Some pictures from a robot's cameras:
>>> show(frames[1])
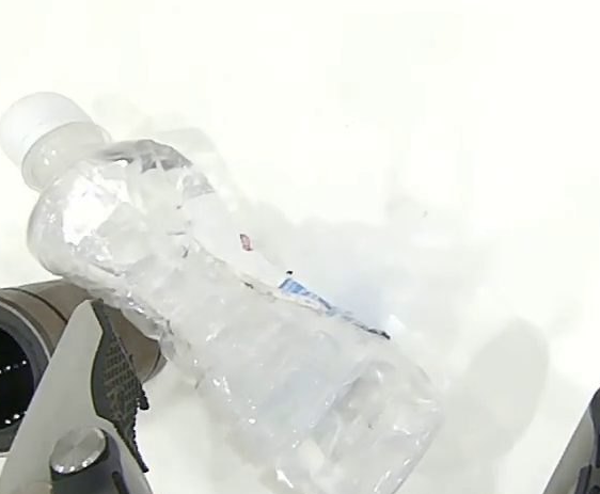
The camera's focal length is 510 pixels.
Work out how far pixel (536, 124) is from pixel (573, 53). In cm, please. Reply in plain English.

Estimated: 3.1 centimeters.

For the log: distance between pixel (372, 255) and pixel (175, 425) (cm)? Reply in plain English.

About 11.6 centimeters, straight-line.

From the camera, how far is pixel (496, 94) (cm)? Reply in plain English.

That's 19.0 centimeters.

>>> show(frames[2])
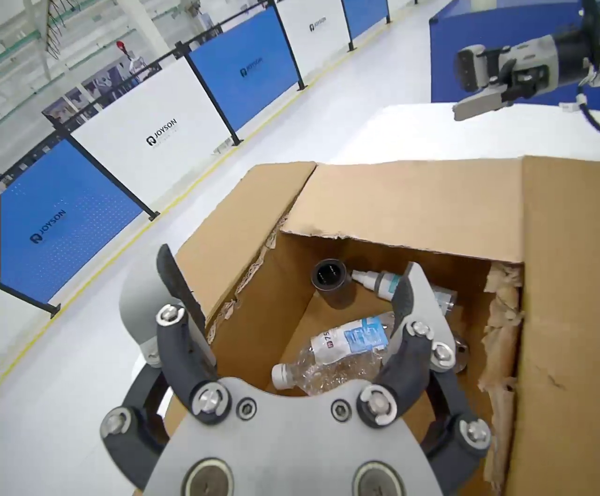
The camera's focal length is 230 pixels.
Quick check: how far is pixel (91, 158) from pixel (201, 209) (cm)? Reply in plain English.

Straight line: 111.5 centimeters.

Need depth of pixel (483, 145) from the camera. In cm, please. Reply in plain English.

Close to 46.4 centimeters.

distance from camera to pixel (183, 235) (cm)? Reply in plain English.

The depth is 200.0 centimeters.

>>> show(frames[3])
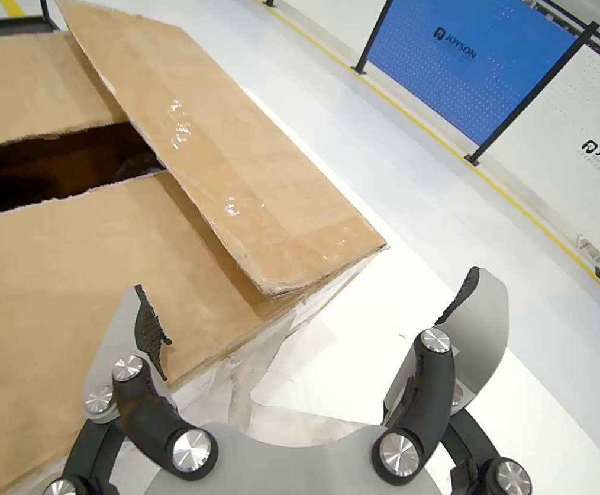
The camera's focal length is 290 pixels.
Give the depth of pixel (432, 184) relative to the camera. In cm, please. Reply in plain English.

I'd estimate 194.1 centimeters.

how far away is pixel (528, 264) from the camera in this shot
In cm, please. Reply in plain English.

Somewhere near 178.4 centimeters.

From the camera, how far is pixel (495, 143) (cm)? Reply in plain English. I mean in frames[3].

227.2 centimeters, roughly.

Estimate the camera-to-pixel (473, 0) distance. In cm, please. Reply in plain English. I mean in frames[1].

Pixel (473, 0) sits about 18.9 centimeters away.

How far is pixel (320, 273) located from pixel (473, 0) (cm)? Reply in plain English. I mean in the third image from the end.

Roughly 12.4 centimeters in a straight line.

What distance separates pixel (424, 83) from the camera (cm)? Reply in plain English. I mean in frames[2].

It's 211.1 centimeters away.

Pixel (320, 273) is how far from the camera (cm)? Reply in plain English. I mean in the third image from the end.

Its depth is about 21.4 centimeters.

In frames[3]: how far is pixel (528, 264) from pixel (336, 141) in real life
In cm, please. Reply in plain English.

approx 151.1 centimeters

